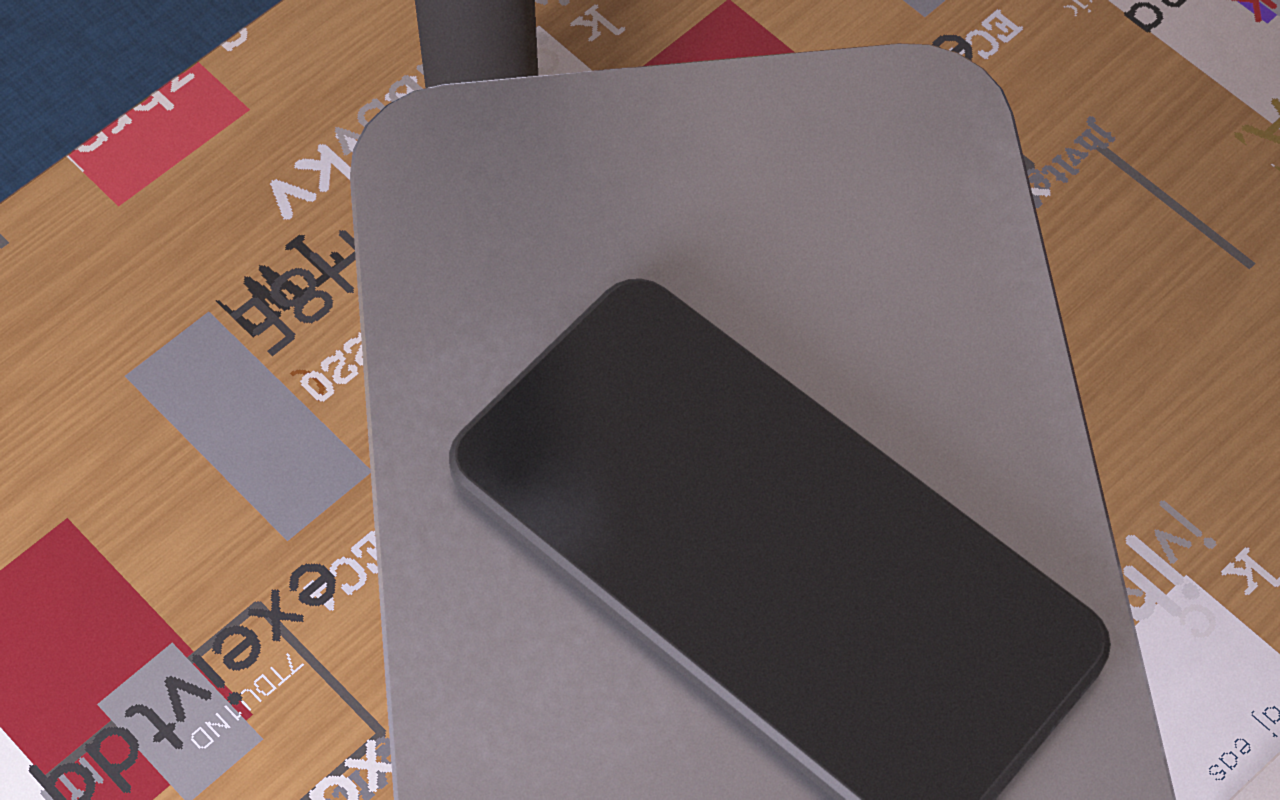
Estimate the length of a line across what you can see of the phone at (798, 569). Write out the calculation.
Actual size ≈ 14.4 cm
Edge pixels: (538, 356), (1029, 758)
Apparent size = sqrt((1029 - 538)^2 + (758 - 356)^2) = 635 px
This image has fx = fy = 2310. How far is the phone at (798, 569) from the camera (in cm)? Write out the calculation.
Distance from the camera = focal length * actual size / apparent size = 2310 * 14.4 / 635 = 52.4 cm
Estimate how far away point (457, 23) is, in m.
0.746
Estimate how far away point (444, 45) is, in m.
0.759
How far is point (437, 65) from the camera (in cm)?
77.3
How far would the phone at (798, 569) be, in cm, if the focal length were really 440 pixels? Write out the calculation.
Distance from the camera = focal length * actual size / apparent size = 440 * 14.4 / 635 = 10.0 cm
